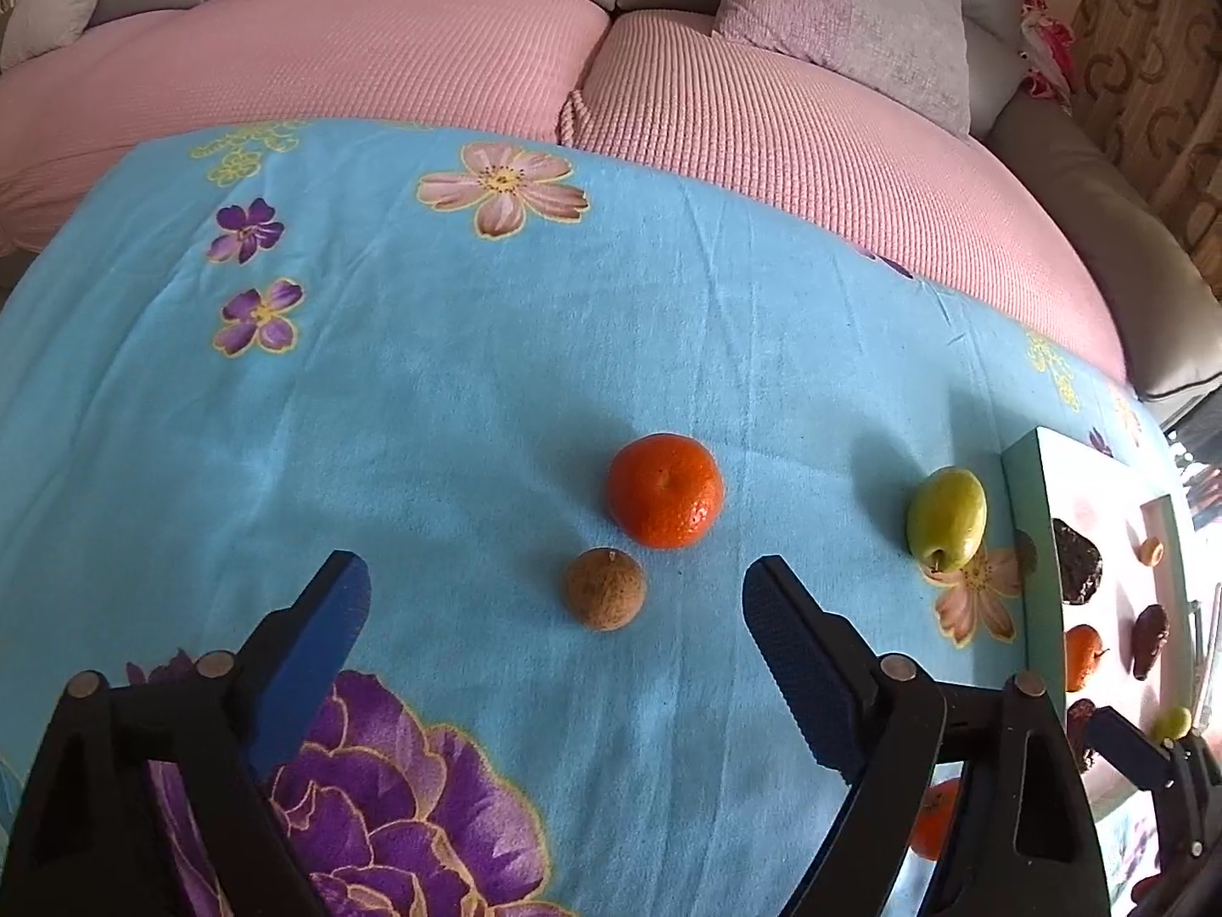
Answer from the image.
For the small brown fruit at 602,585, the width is 0.025 meters.
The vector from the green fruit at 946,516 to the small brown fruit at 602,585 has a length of 0.151 meters.
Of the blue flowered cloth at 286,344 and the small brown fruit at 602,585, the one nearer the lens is the small brown fruit.
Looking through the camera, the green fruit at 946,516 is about 0.168 meters away.
